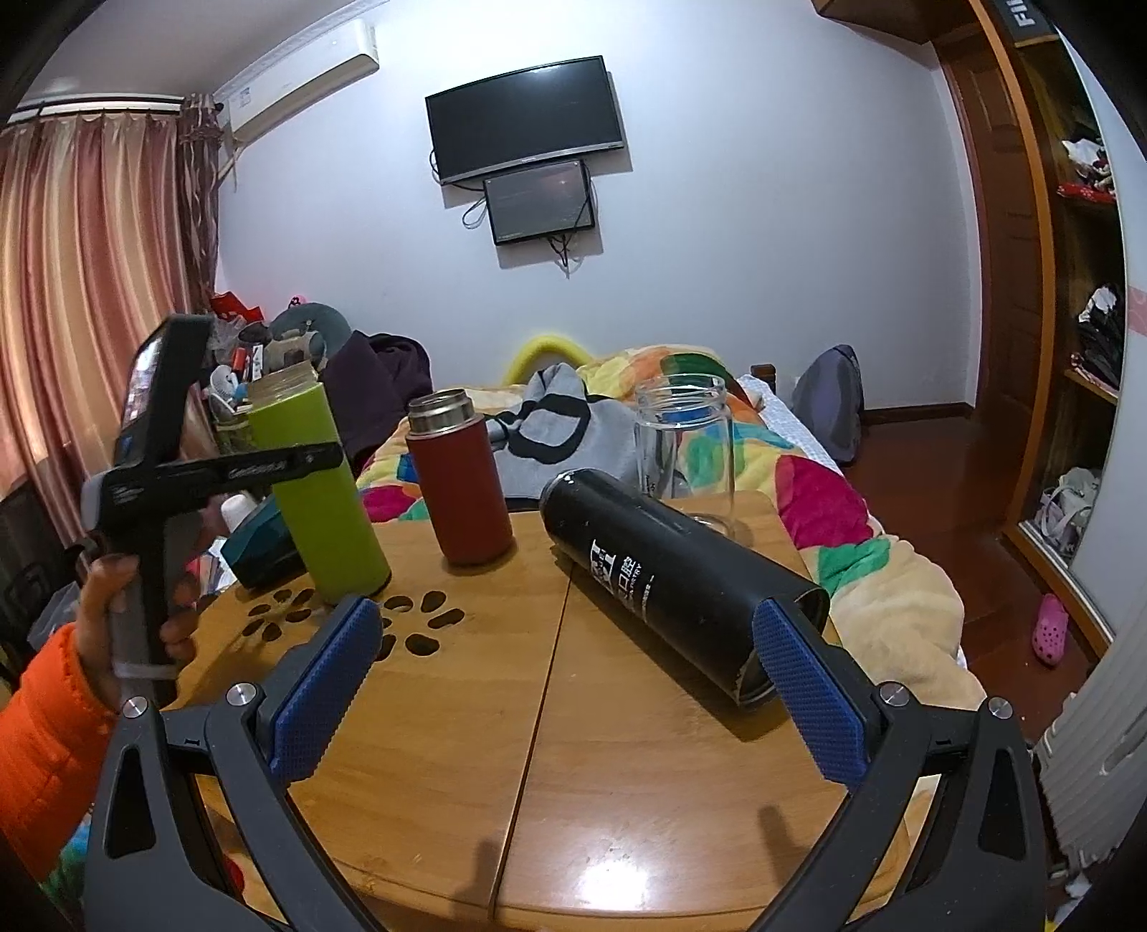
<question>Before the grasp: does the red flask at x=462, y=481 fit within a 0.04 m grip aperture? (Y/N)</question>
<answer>N.</answer>
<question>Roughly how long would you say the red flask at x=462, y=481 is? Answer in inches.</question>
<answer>Looks like 5.3 in.</answer>
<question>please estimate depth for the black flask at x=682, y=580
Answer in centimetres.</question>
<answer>Its depth is about 19.3 cm.</answer>
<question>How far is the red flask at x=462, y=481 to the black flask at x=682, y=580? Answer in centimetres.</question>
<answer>~17.8 cm</answer>
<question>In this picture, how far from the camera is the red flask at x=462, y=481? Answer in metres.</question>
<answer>0.311 m.</answer>
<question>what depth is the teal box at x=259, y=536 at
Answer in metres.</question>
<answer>About 0.334 m from the camera.</answer>
